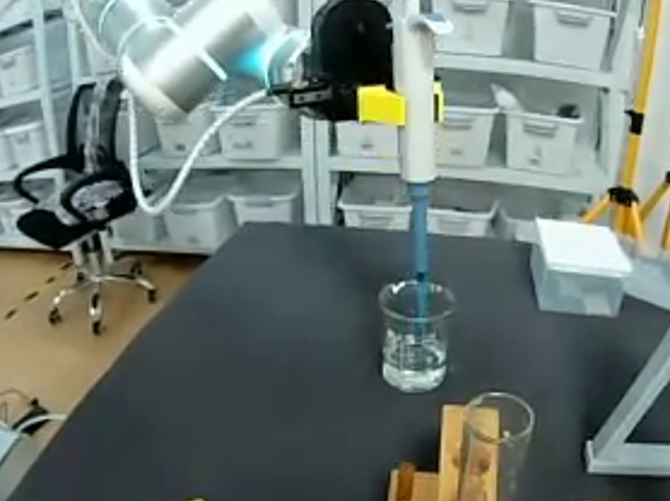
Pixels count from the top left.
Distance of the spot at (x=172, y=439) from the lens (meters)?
Approx. 0.399 m.
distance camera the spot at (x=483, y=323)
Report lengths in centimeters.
Approx. 53.2 cm.
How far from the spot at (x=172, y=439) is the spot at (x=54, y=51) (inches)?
Approx. 100.0 in.
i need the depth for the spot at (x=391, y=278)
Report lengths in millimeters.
Approx. 637 mm.
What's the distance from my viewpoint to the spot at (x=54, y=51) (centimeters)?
Approx. 219.8 cm.
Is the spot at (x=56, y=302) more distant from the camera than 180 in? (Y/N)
N.
